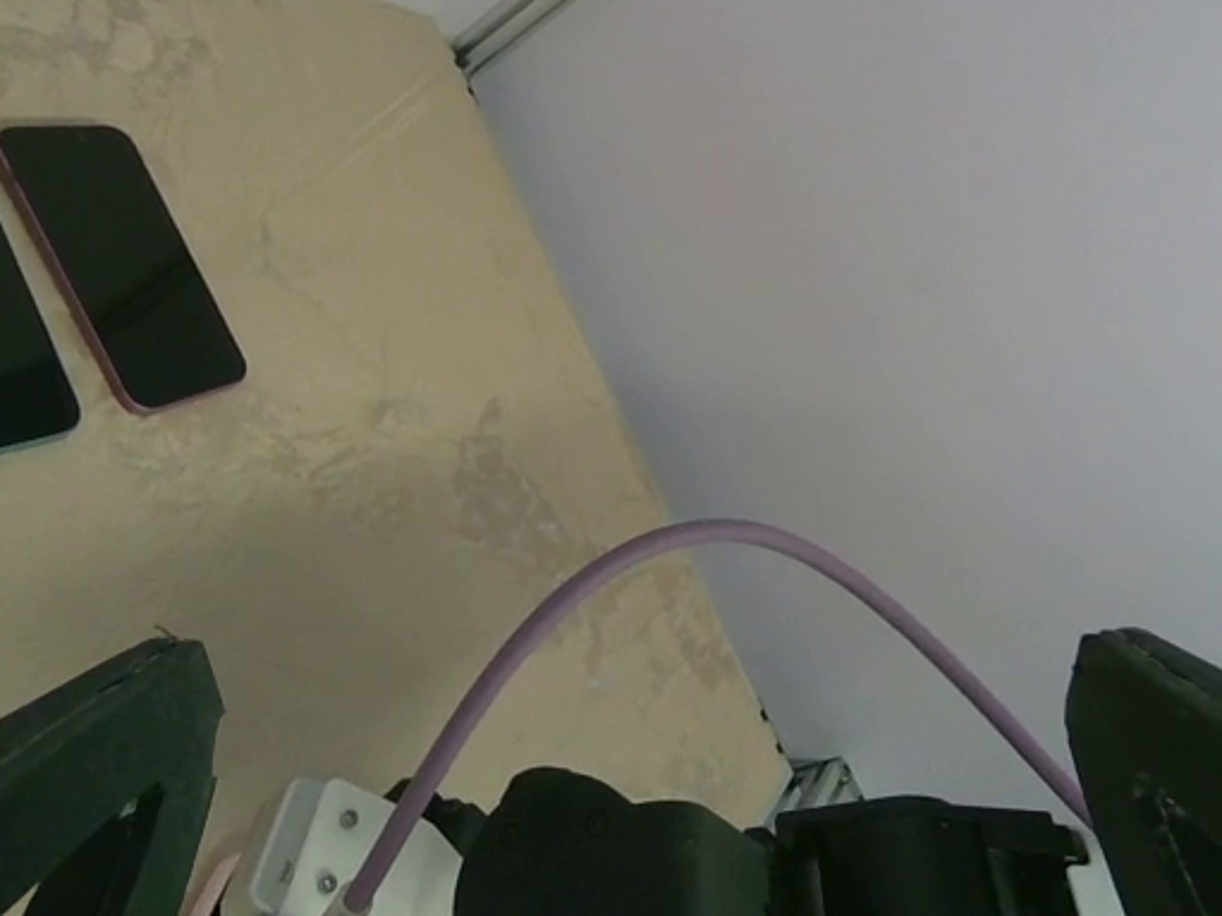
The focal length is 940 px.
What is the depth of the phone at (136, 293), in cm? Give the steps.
Physical size ≈ 14.6 cm
Edges: (51, 127), (191, 399)
Size in the image = √((191 - 51)² + (399 - 127)²) = 306 px
Distance from the camera = focal length · physical size / size in the image = 940 · 14.6 / 306 = 44.8 cm
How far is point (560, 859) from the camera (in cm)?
24.1
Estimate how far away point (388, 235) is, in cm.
63.2
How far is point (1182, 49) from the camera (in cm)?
63.9
